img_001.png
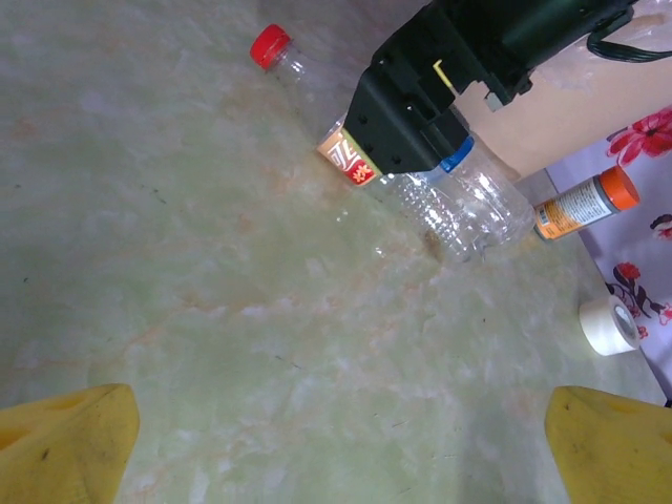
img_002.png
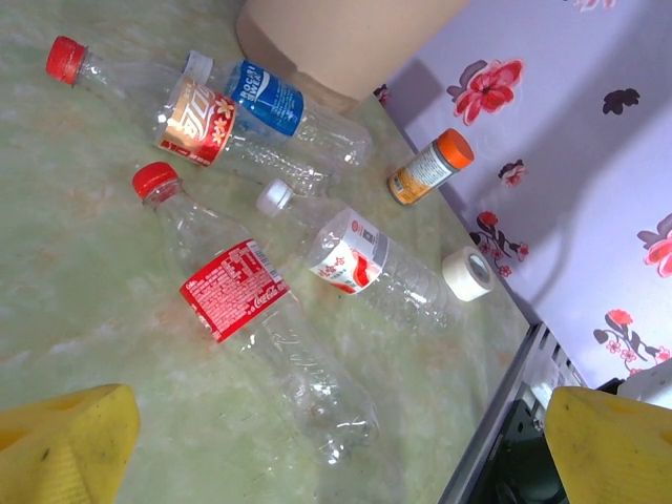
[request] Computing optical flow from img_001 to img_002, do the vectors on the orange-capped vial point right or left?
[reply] left
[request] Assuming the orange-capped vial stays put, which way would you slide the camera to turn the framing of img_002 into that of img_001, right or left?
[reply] left
